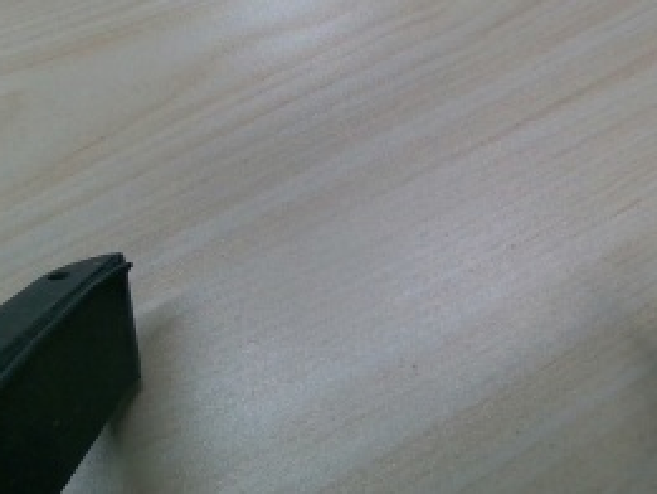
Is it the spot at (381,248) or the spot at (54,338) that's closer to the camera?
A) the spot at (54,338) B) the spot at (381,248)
A

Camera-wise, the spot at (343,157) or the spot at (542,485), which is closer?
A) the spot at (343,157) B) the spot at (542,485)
B

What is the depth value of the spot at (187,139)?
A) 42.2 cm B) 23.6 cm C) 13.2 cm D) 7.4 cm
C

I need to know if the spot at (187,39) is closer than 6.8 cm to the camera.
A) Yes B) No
B

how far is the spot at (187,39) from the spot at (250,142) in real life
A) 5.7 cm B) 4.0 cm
B

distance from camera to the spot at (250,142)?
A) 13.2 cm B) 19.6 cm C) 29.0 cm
A

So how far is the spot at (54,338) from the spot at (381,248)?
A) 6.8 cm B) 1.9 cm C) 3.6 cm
A

